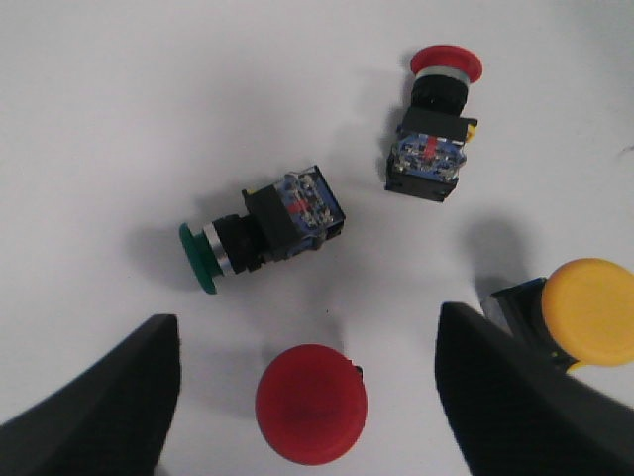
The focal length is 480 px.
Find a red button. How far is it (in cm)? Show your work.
Position in the image: (311, 401)
Opposite edges: (256, 404), (367, 404)
Apparent size = 367 − 256 = 111 px
Physical size ≈ 4.0 cm
Distance from the camera = focal length × physical size / apparent size = 480 × 4.0 / 111 = 17.3 cm
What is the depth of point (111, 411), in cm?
8.2
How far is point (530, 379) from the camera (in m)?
0.08
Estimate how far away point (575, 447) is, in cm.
6.5
